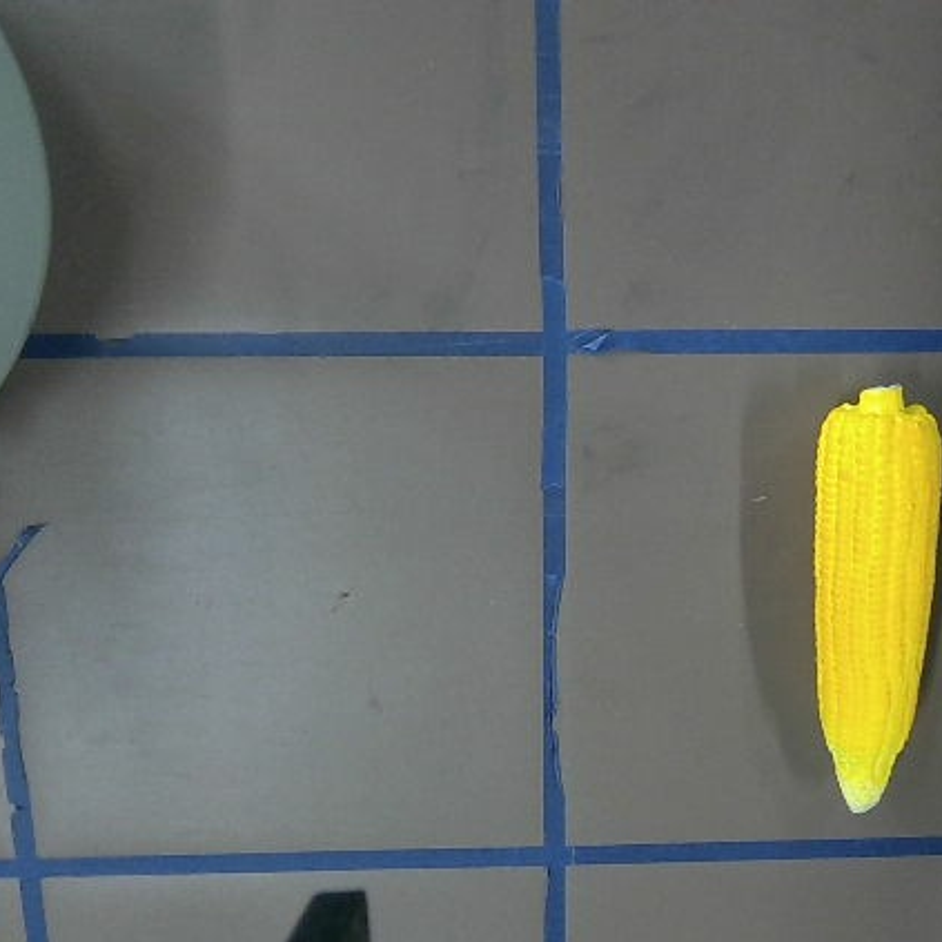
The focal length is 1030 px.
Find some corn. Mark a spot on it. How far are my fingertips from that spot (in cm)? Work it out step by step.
Where the fingertips would meet: pixel (678, 910), depth ≈ 16.0 cm
Corn: pixel (880, 450), depth ≈ 41.0 cm
Ahead = object depth − fingertip depth = 41.0 − 16.0 = 25.0 cm
Right of the fingertips ≈ 9.9 cm
Down from the fingertips ≈ -9.2 cm
Distance = √(ahead² + right² + down²) = √(25.0² + 9.9² + (-9.2)²) = 28.4 cm
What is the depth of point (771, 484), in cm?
45.5
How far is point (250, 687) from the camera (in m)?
0.464
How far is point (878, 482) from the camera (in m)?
0.411
